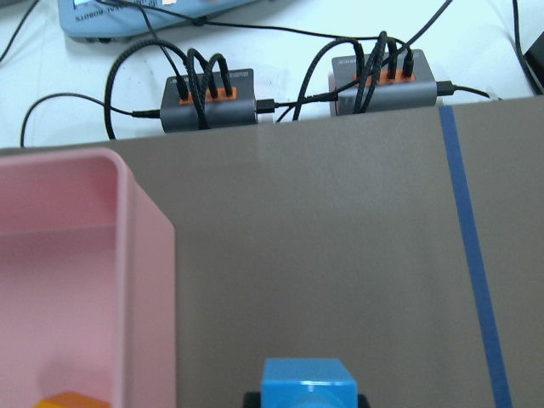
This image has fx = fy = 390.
Prompt: closer to camera: the tiny blue block @ (308, 384) or the spot at (1, 167)?
Response: tiny blue block @ (308, 384)

Prompt: Is it the spot at (414, 378) or the spot at (385, 140) that's farther from the camera?
Response: spot at (385, 140)

Prompt: Report the point-to-point distance between the tiny blue block @ (308, 384) and the spot at (444, 28). Report lengths in mm. Digits only.
Response: 431

